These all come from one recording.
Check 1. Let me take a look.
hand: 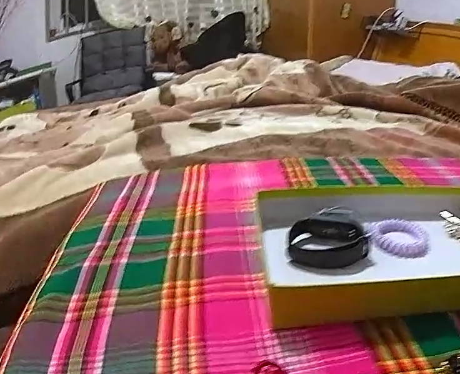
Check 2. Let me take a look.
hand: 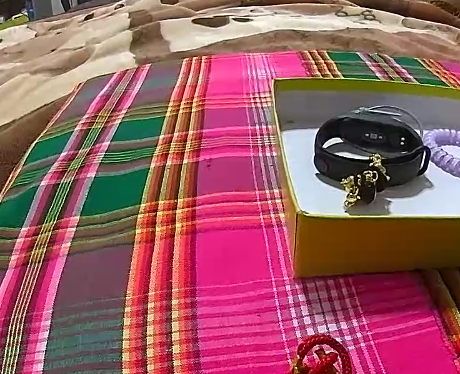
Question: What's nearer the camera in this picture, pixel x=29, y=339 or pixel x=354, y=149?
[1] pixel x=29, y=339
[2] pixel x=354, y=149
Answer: 1

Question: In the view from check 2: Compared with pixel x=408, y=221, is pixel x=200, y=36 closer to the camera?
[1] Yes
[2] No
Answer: 2

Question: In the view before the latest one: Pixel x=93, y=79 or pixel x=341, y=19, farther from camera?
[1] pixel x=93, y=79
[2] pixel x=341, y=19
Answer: 1

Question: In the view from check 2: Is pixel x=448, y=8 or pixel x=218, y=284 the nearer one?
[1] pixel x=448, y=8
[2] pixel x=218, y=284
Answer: 2

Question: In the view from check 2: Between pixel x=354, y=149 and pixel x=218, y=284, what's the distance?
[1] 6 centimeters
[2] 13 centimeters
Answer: 2

